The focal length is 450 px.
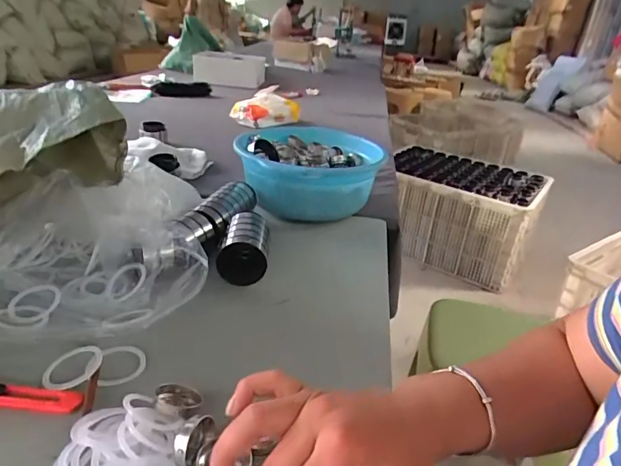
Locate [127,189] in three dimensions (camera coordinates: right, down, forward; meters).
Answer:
(-0.242, -0.057, 0.601)

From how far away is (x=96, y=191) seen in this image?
551 mm

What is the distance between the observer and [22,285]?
23.33 inches

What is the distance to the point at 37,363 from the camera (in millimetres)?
478

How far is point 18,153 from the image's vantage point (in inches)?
19.13

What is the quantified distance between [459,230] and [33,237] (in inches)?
67.30

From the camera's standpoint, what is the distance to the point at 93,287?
0.604 meters

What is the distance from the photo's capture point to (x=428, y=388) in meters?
0.335

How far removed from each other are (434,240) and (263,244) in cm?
154.3

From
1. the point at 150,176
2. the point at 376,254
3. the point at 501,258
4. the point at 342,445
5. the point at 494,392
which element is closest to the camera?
the point at 342,445

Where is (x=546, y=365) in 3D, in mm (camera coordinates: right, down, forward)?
(204, 115, 393)

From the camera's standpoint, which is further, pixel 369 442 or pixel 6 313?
pixel 6 313

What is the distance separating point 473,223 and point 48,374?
1.765 meters

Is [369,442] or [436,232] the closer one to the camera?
[369,442]

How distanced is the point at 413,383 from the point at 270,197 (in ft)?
1.606

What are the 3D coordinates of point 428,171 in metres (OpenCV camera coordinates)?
(0.547, -0.285, 2.102)

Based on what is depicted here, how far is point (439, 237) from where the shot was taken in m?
2.066

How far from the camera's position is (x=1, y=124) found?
0.565m

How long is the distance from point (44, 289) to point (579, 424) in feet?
1.981

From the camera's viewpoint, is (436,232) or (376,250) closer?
(376,250)

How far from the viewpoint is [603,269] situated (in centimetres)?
168.6

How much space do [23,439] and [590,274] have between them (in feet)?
4.918

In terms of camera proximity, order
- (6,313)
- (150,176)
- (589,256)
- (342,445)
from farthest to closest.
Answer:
(589,256) → (150,176) → (6,313) → (342,445)
